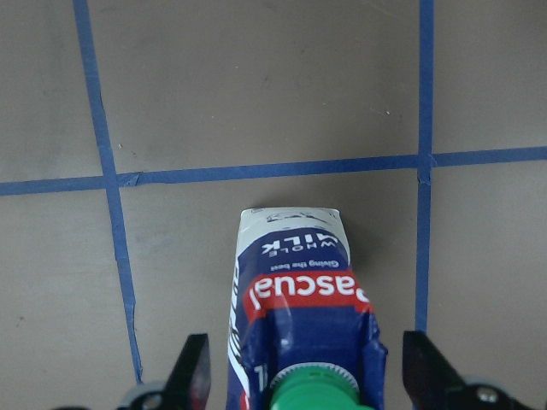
- Euclidean the surface at (x=221, y=20)–the surface at (x=302, y=20): 0.055 meters.
- the surface at (x=302, y=20)/the surface at (x=518, y=277) farther from lens: The surface at (x=518, y=277).
- estimated depth of the surface at (x=221, y=20): 0.271 meters.
- camera depth of the surface at (x=61, y=237): 0.309 meters.
- more remote of the surface at (x=42, y=234) and the surface at (x=295, y=287): The surface at (x=42, y=234).
- the surface at (x=361, y=202) camera distance: 0.300 meters.
